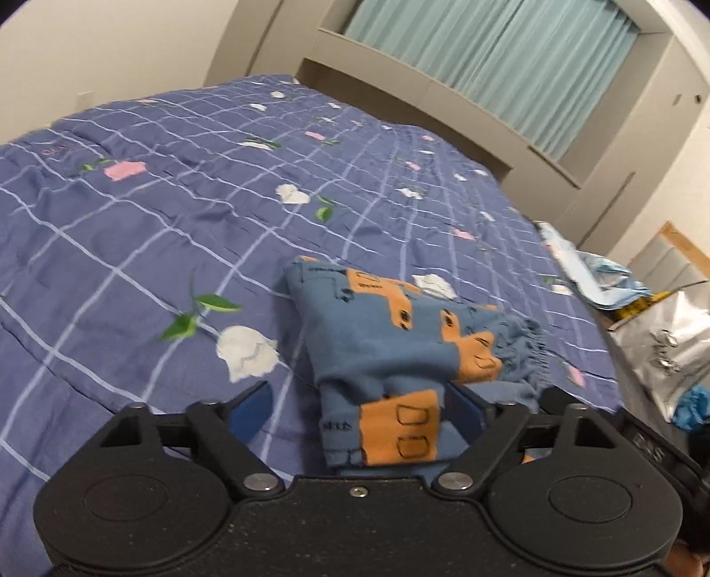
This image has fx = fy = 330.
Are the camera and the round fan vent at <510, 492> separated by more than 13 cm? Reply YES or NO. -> I can't answer that: there isn't a round fan vent in the photo.
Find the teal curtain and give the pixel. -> <502, 58>
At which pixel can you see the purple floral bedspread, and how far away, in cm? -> <178, 213>, 24.8 cm
